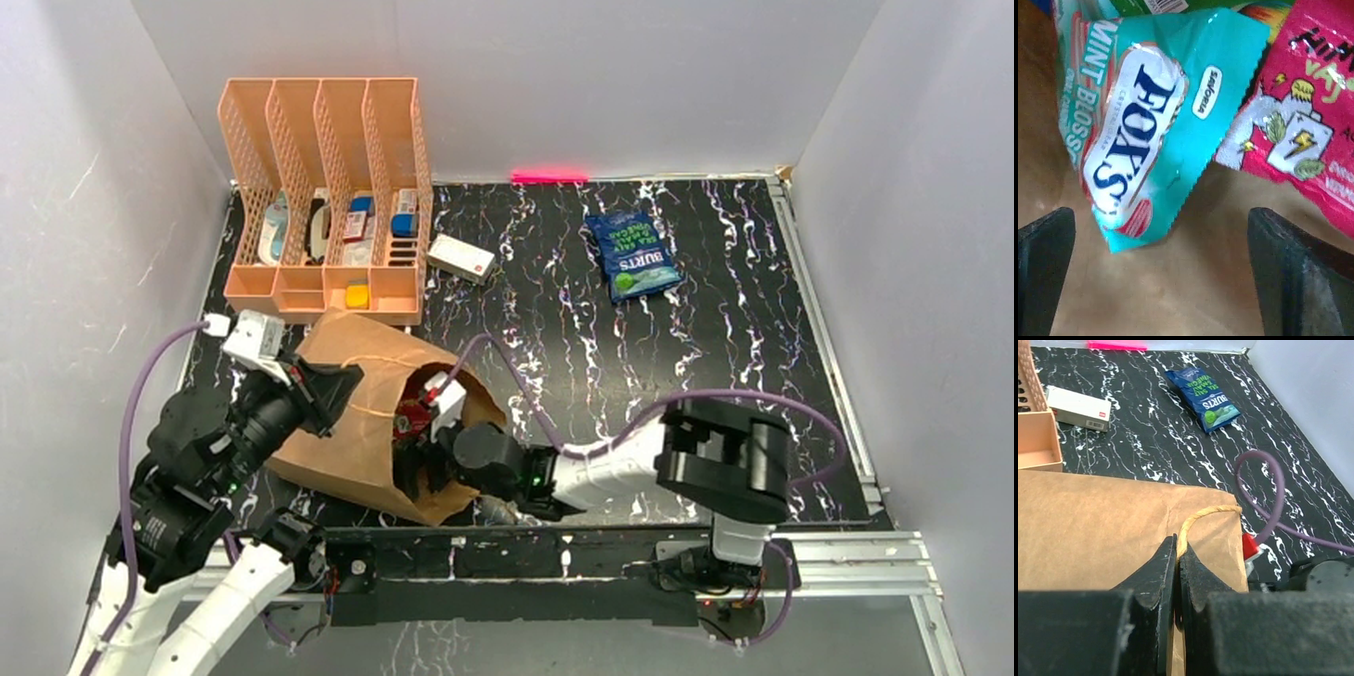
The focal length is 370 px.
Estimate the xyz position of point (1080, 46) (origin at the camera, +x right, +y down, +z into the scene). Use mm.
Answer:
(-51, -59, 177)

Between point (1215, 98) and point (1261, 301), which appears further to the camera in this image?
point (1215, 98)

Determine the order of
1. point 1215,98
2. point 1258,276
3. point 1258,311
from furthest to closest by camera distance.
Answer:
point 1258,311
point 1215,98
point 1258,276

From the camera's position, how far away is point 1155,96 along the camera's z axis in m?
0.165

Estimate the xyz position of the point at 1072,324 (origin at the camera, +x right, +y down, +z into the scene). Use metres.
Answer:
(-0.070, 0.096, 0.220)

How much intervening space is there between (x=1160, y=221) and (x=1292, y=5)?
0.119m

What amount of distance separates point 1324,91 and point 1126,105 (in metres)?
0.090

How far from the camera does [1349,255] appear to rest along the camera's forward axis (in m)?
0.093

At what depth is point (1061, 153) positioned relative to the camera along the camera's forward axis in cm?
26.6

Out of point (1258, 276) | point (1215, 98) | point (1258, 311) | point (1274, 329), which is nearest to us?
point (1274, 329)

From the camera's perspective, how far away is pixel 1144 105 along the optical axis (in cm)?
16.7

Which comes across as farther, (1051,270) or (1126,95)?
(1126,95)

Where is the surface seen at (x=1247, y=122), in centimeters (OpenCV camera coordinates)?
(2.8, -2.1, 16.8)

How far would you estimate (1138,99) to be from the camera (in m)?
0.167

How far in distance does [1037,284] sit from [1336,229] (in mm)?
140

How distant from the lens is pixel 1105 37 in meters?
0.169

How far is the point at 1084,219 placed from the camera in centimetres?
23.9

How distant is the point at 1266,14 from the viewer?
164mm

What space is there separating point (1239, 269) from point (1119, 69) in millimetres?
118

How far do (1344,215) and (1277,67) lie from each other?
0.250ft

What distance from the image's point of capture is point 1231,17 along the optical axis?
149 mm

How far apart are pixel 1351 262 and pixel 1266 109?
93 millimetres
